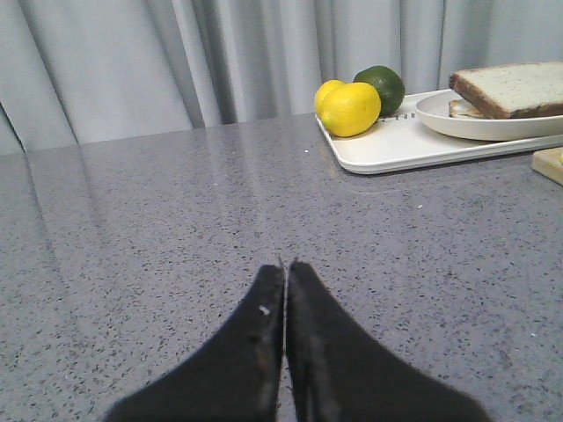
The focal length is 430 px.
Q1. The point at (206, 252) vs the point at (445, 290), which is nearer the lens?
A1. The point at (445, 290).

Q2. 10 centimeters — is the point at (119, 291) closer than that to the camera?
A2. No.

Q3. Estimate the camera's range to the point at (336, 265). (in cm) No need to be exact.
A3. About 28 centimeters.

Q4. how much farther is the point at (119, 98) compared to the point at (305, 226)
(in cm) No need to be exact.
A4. About 35 centimeters.

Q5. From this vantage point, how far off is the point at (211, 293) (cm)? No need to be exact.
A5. About 27 centimeters.

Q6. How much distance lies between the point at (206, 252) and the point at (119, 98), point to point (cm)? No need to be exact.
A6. About 45 centimeters.

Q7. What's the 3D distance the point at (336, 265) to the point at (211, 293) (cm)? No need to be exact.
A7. About 8 centimeters.

